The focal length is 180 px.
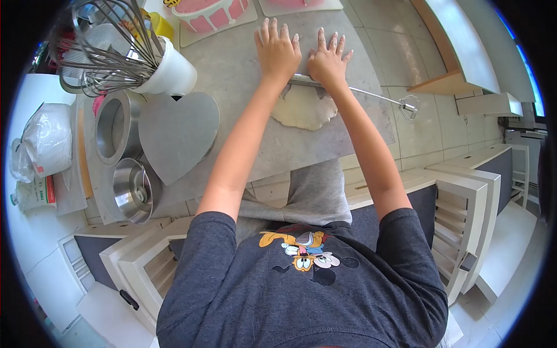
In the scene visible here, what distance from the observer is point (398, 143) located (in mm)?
789

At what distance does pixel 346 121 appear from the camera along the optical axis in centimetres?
28.1

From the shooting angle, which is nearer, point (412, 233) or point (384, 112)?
point (412, 233)

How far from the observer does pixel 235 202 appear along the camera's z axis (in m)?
0.250

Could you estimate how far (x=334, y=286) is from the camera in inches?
7.15

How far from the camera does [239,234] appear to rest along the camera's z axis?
1.513ft

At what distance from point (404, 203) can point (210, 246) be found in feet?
0.888

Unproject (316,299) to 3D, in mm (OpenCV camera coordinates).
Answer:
(40, 130, 159)

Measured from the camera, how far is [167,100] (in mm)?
264

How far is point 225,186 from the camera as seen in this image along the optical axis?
245 millimetres

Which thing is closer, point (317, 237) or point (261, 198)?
point (317, 237)

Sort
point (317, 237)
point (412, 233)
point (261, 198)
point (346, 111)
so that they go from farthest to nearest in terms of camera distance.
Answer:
point (261, 198), point (317, 237), point (346, 111), point (412, 233)

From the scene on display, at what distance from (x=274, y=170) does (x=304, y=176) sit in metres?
0.086

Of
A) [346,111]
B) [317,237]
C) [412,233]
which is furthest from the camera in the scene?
[317,237]

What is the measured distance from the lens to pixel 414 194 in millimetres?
538

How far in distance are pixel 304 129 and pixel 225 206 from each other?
216 mm

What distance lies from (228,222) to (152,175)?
8.91 inches

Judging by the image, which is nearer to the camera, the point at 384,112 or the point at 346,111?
the point at 346,111

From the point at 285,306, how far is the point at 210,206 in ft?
0.509

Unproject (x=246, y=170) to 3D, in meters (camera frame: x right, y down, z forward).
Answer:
(-0.051, -0.014, 0.277)

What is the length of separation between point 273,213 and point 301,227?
96mm

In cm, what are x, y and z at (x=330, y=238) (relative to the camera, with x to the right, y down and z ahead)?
(9.1, 10.4, 29.8)

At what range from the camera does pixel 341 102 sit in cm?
26.9
